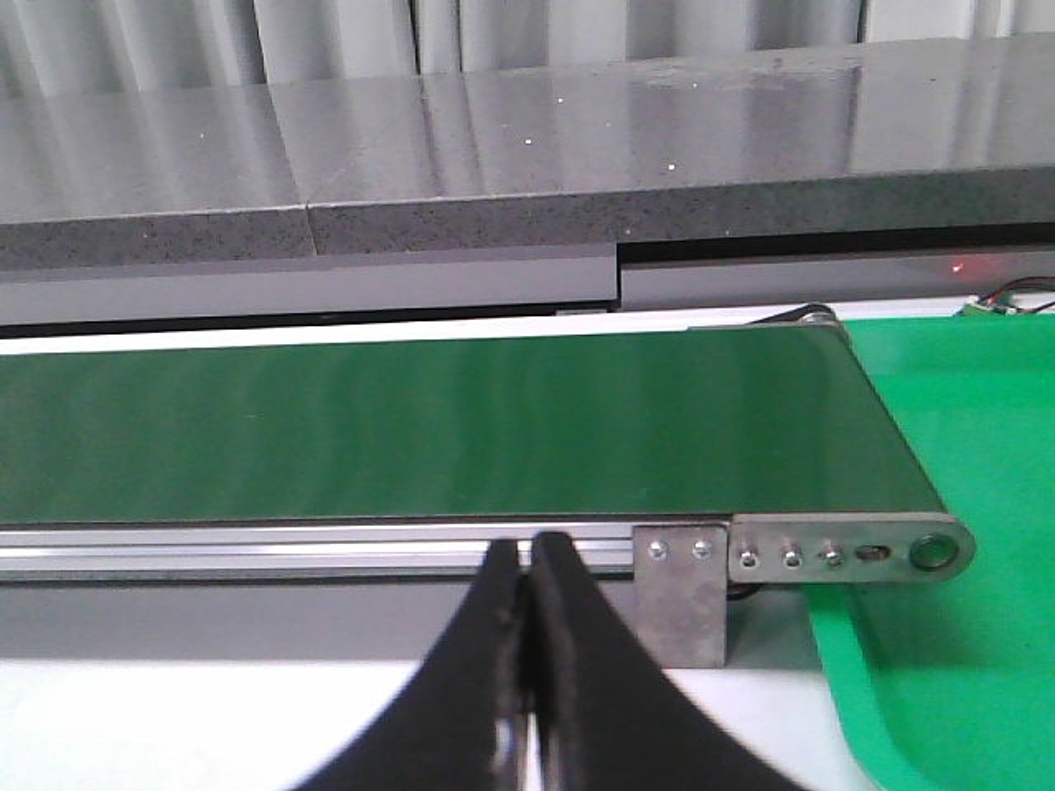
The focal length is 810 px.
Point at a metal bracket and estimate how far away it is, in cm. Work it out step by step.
Location: (683, 585)
Endpoints: (635, 596), (726, 596)
Apparent size = 726 − 635 = 91 px
Physical size ≈ 3.3 cm
Distance = focal length × physical size ÷ apparent size = 810 × 3.3 ÷ 91 = 29.4 cm
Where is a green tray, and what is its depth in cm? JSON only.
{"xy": [940, 659], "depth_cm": 30.7}
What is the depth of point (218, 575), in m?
0.320
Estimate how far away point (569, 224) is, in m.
0.568
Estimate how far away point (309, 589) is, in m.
0.373
